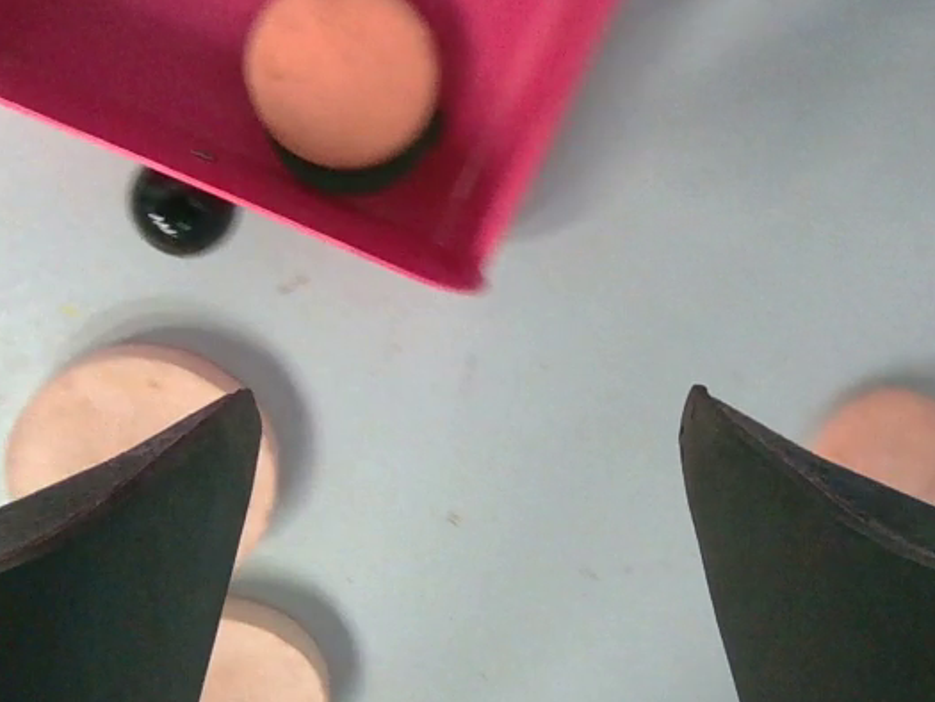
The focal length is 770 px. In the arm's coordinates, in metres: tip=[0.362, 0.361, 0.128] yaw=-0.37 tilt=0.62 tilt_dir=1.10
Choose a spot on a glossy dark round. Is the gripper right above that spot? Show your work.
Glossy dark round: at (182, 218)
Where the gripper would land: (444, 278)
Offset right in the image ≈ -0.074 m
Offset up in the image ≈ 0.025 m
Image right, in the arm's axes = (cos(yaw), sin(yaw)) = (cos(-0.37), sin(-0.37)) = (0.932, -0.362)
Image up, in the arm's axes = (-sin(yaw), cos(yaw)) = (0.362, 0.932)
Move = offset right · image right + offset up · image up = -0.074 · (0.932, -0.362) + 0.025 · (0.362, 0.932) = (-0.060, 0.050) m
Goal = tip + move = (0.362, 0.361) + (-0.060, 0.050) = (0.302, 0.411) m
Distance to move = √((-0.060)² + 0.050²) = 0.078 m
Lined up (within 0.02 m)? 0.078 ≥ 0.02, so no
